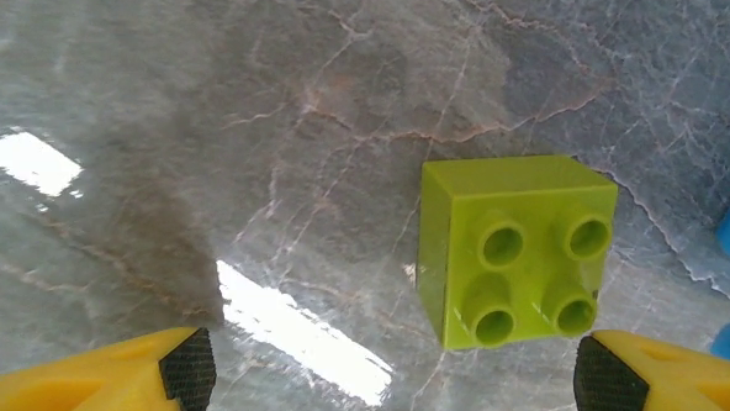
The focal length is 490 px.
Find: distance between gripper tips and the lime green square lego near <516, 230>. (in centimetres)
3.4 centimeters
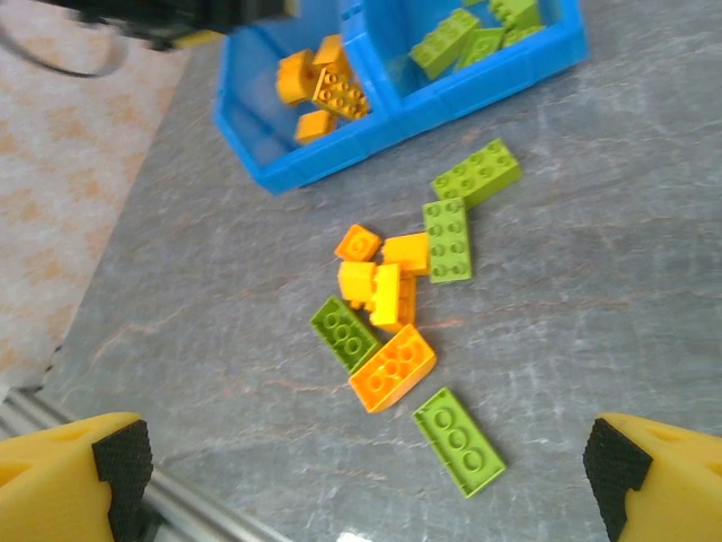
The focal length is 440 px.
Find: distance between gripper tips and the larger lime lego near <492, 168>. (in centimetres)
29.2 centimeters
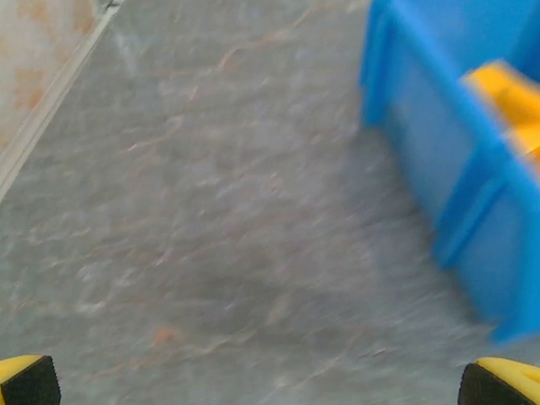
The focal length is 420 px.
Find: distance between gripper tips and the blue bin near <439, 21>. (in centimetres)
31.0 centimeters
